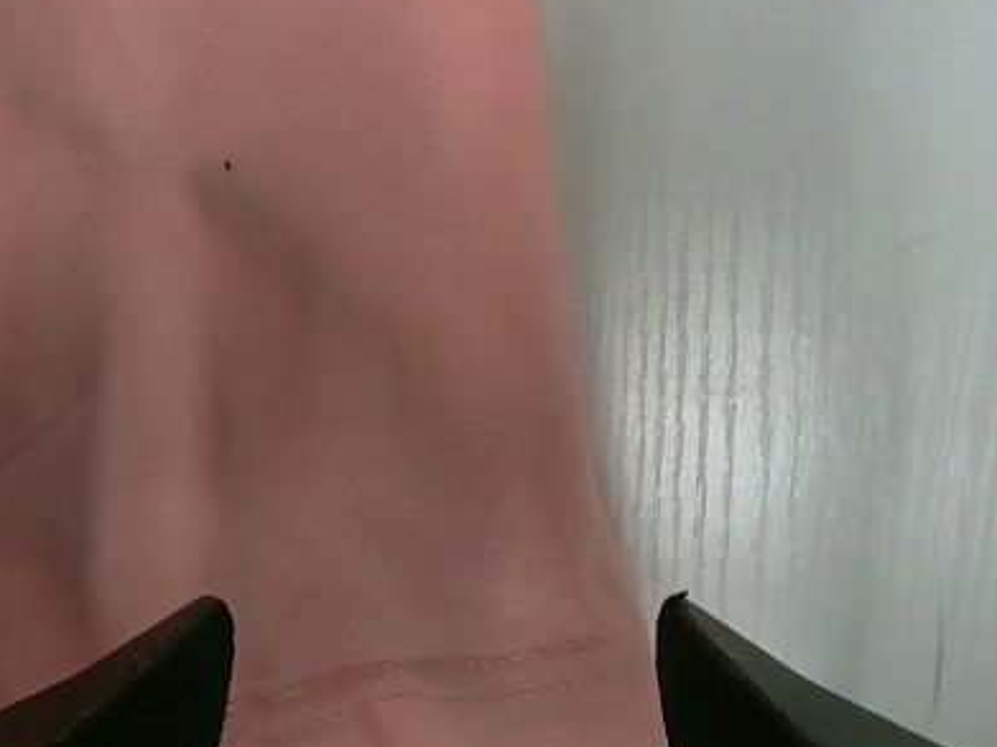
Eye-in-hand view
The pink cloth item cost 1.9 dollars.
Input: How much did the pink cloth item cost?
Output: The pink cloth item cost 1.9 dollars.
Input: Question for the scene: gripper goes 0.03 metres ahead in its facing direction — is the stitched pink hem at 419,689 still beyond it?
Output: no
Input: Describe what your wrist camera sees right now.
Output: A piece of pink cloth covers the left and middle of the view, with soft folds and two rows of stitching near the bottom. To its right is a pale, slightly shiny surface with fine lines running along it. Two dark gripper fingers reach in from the bottom corners.
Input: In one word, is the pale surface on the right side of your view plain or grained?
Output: Grained
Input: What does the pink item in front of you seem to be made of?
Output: Soft woven or knitted fabric
